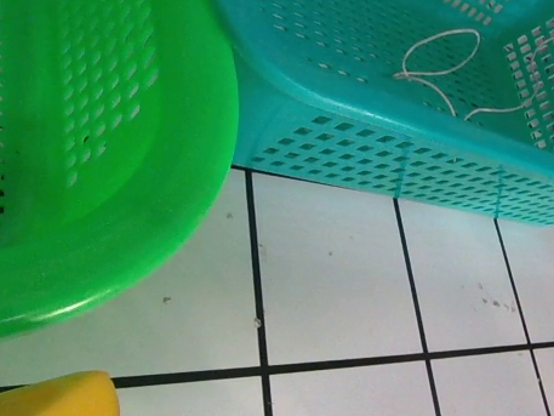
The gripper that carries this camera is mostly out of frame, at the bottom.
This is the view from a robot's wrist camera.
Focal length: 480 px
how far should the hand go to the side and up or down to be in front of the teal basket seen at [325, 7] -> left by 0.7 inches / up by 2.3 inches
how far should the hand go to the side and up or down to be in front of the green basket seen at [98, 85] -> left by 3.4 inches / up by 1.6 inches
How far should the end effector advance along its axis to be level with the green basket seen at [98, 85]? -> 3.9 inches
